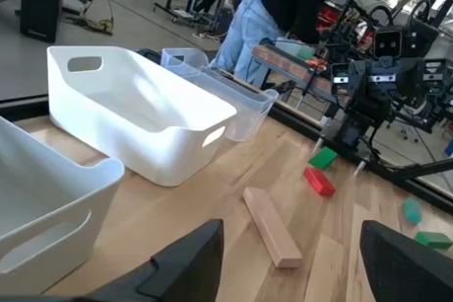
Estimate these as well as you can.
Robot, how far forward along the gripper's pointing direction is the red block from your fingertips? Measure in m. Just the number. 0.382
sideways move needed to align with the red block? Measure in m. Just the number. Use signs: + is left. -0.074
